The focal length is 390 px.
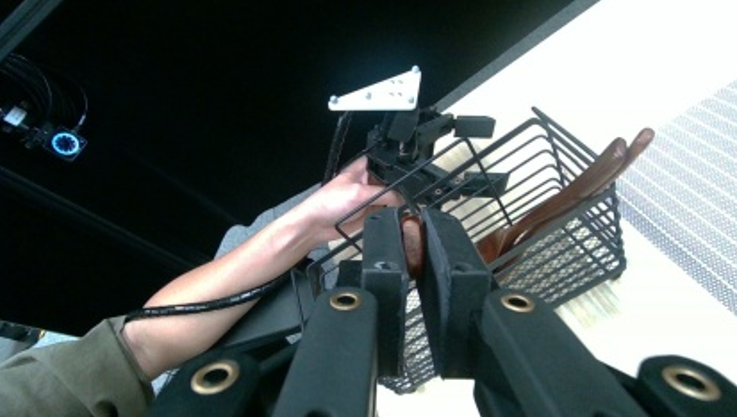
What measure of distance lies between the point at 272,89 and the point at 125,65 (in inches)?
13.39

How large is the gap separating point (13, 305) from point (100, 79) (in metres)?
0.577

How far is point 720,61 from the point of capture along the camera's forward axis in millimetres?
351

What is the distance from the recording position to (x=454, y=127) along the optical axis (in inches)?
15.96

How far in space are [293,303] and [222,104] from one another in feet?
2.569

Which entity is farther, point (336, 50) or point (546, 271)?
point (336, 50)

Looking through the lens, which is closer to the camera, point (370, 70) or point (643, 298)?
point (643, 298)

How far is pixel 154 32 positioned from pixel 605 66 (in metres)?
0.892

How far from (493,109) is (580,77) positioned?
0.096 metres

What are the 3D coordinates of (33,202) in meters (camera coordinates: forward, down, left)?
(0.909, -0.015, 0.792)

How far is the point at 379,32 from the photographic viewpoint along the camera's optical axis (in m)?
0.888

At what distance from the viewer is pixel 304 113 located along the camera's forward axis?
3.514 feet

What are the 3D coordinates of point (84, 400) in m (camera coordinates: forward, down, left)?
(0.366, 0.183, 0.270)

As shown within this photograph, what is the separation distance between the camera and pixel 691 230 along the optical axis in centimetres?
29.1

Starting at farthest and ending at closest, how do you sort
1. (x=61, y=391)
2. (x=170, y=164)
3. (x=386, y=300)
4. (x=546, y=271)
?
(x=170, y=164)
(x=61, y=391)
(x=546, y=271)
(x=386, y=300)

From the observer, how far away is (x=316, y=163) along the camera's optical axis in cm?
122.2

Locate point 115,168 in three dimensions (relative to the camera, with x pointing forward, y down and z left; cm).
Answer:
(104.9, -10.9, 68.9)

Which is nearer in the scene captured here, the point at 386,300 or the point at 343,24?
the point at 386,300

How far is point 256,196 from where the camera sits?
4.261 ft

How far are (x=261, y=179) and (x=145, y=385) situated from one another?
89.1 centimetres

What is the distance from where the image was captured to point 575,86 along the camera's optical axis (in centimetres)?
42.0

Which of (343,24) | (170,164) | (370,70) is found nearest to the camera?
(343,24)

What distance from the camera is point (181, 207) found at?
1206mm
